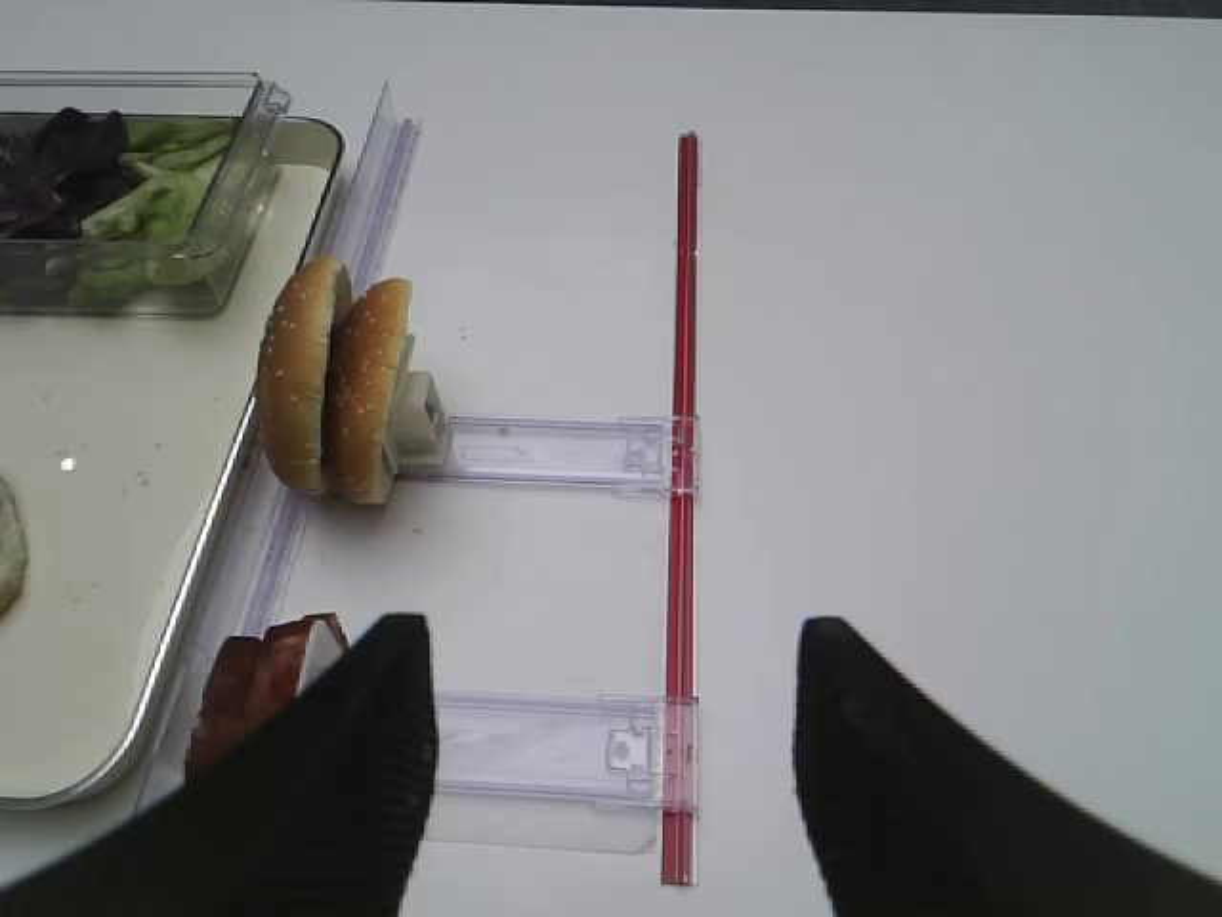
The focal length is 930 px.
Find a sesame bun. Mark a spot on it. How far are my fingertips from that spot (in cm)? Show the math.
Where the fingertips would meet: at (614, 687), depth ≈ 11.9 cm
Sesame bun: at (291, 390), depth ≈ 32.8 cm
Ahead = object depth − fingertip depth = 32.8 − 11.9 = 20.9 cm
Right of the fingertips ≈ -11.4 cm
Down from the fingertips ≈ -4.7 cm
Straight-line distance = √(ahead² + right² + down²) = √(20.9² + (-11.4)² + (-4.7)²) = 24.3 cm
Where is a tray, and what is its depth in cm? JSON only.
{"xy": [121, 409], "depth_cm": 42.3}
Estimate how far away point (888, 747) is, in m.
0.085
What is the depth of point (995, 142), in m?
0.535
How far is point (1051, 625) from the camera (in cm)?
36.0
